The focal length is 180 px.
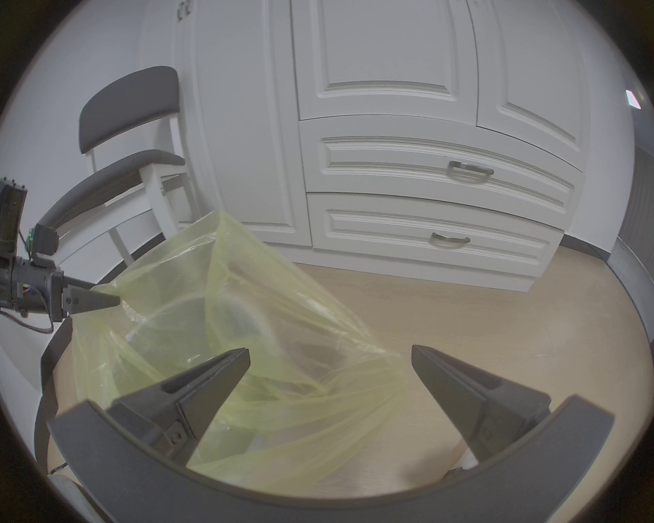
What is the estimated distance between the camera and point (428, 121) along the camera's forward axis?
272 mm

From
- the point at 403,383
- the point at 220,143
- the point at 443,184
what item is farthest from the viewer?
the point at 220,143

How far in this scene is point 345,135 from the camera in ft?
1.13

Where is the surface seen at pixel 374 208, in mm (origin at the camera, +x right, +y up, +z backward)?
(122, 136, -434)

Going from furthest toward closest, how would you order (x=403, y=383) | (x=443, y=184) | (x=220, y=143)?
(x=220, y=143) > (x=443, y=184) > (x=403, y=383)

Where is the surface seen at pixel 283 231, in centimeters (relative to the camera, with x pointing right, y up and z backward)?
(-14.0, 9.9, -56.3)

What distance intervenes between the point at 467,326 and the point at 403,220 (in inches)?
13.04

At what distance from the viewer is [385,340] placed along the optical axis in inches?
14.88

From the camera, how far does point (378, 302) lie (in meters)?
0.47

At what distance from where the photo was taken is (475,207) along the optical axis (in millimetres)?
340

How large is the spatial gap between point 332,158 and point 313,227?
0.669ft

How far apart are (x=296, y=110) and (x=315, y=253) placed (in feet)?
1.36

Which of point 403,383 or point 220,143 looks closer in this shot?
point 403,383

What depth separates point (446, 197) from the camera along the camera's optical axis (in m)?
0.35

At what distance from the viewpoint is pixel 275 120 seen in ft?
1.17

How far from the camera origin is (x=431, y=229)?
41.7cm

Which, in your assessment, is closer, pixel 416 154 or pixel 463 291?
pixel 416 154

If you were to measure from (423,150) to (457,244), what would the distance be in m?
0.26

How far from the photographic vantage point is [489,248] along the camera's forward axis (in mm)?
384

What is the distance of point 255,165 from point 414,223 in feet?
1.53

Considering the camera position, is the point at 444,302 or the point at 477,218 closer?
the point at 477,218

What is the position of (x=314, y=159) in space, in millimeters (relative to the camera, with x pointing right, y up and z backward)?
(-30, 251, -396)

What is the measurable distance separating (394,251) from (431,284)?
0.17 meters
